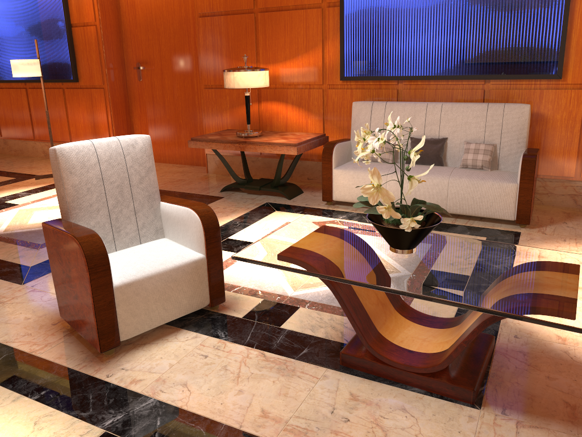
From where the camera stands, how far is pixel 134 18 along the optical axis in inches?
262

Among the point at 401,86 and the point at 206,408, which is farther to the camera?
the point at 401,86

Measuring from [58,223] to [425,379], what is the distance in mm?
1905

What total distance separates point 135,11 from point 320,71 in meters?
2.95

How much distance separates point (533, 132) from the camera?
4.47 metres

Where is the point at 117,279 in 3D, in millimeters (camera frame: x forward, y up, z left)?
(2415, -387, 833)

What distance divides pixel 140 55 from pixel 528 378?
6.15 m

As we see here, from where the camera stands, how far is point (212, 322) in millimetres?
2715

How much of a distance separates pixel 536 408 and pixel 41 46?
730cm

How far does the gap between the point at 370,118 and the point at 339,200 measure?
2.80ft

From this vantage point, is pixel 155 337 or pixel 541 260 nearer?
pixel 541 260

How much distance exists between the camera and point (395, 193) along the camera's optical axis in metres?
4.42

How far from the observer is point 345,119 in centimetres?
526

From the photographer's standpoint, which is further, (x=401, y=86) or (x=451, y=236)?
(x=401, y=86)

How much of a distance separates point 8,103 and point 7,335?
6193 millimetres

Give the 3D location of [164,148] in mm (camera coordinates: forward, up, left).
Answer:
(6985, 686, 1754)

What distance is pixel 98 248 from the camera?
90.6 inches

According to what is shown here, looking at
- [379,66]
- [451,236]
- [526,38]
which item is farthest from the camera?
[379,66]

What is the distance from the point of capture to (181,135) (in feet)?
22.3

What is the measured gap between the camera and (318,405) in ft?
6.69

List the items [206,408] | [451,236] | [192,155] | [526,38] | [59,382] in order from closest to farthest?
[206,408], [59,382], [451,236], [526,38], [192,155]

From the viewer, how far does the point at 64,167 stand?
257 centimetres

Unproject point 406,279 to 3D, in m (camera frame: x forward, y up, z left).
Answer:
(2.02, -0.32, -0.46)
